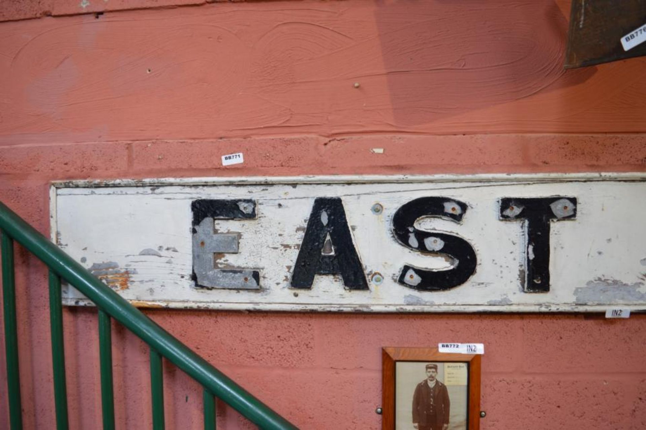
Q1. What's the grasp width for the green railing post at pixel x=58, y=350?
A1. 0.031 m

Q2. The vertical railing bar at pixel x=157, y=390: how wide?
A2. 0.030 m

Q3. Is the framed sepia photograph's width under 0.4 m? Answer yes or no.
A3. yes

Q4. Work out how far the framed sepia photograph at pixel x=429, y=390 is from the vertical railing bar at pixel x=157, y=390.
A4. 0.696 m

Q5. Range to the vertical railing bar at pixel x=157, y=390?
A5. 1.061 m

